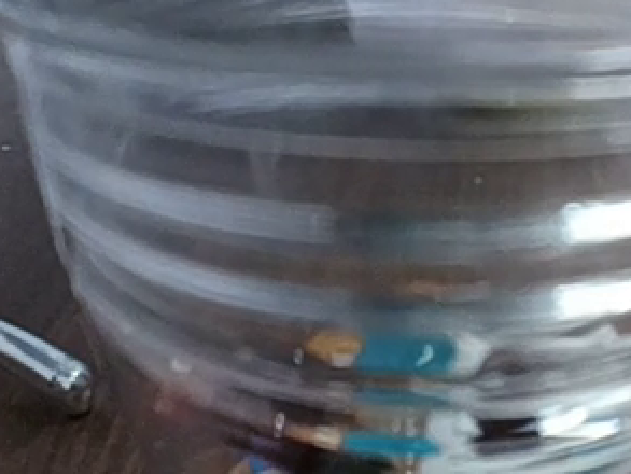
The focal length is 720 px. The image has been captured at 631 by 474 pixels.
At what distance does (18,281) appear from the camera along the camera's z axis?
231 mm

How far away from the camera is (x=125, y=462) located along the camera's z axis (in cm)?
16.6

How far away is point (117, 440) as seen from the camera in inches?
6.75

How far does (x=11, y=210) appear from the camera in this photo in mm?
271

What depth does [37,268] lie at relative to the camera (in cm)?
23.6
